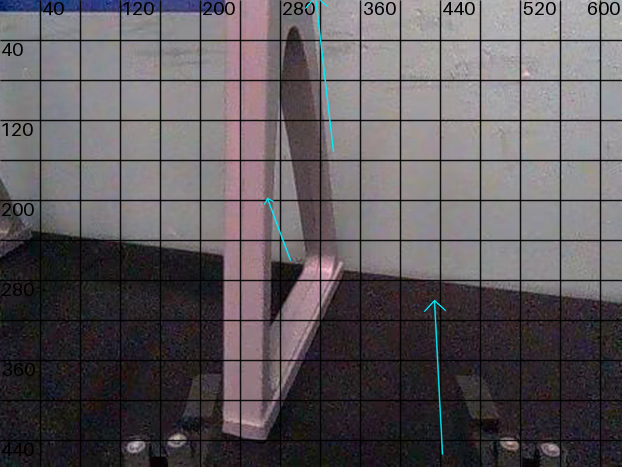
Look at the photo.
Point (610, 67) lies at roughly 34.4 cm from the camera.
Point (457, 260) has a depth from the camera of 42.7 cm.
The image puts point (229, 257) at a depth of 28.1 cm.
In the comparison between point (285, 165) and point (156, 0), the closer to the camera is point (156, 0).
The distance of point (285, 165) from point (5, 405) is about 22.7 cm.
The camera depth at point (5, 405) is 33.1 cm.
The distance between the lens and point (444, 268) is 43.1 cm.
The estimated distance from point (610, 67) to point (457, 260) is 16.3 cm.
